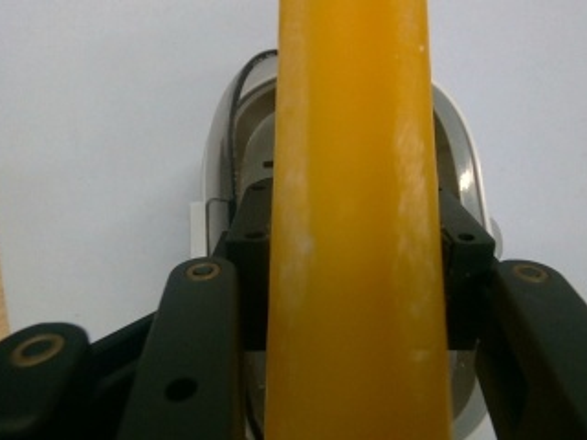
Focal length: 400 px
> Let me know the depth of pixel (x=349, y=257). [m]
approx. 0.072 m
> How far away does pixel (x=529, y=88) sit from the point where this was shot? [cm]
approx. 18.2 cm
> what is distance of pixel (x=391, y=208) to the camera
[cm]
approx. 7.4 cm
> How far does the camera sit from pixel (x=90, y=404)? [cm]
approx. 6.3 cm
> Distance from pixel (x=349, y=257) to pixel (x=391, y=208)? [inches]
approx. 0.5 in
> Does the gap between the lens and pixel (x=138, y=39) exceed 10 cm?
yes
